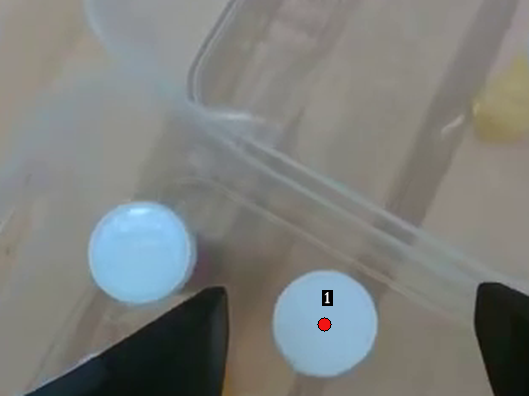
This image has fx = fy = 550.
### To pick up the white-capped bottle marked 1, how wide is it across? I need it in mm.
27 mm

